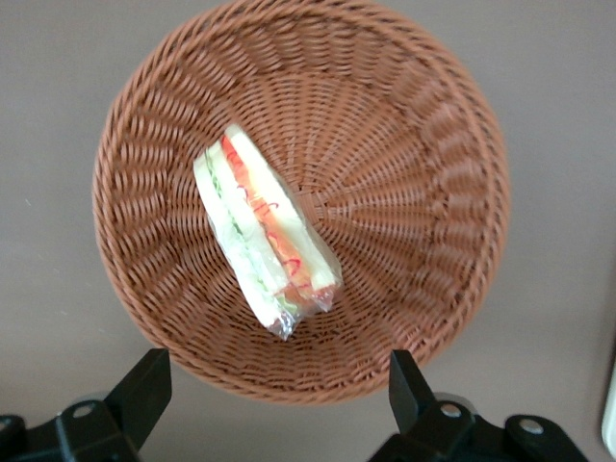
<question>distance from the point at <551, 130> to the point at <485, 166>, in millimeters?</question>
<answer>about 101 mm</answer>
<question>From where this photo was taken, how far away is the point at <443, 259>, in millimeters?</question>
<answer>about 296 mm</answer>
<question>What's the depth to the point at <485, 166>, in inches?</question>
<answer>about 10.2 in</answer>
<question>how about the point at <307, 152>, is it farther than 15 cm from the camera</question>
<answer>yes</answer>
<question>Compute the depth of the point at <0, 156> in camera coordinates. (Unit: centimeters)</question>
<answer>about 30.7 cm</answer>
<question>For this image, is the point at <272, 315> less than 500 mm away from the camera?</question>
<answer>yes</answer>
